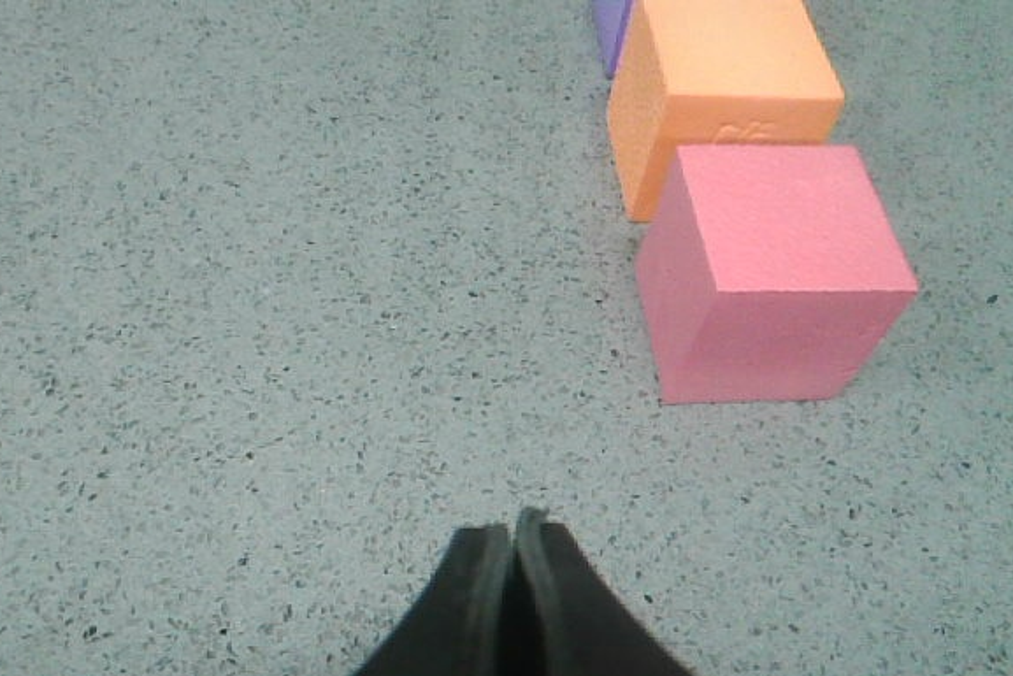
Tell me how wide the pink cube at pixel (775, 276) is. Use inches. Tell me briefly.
Approximately 3.5 in.
